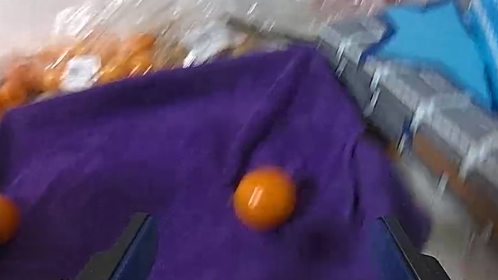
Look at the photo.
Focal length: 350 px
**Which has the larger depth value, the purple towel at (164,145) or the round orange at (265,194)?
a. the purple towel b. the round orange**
a.

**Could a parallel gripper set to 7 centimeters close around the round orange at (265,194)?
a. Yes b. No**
a.

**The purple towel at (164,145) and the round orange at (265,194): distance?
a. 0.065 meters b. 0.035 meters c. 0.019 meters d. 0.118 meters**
d.

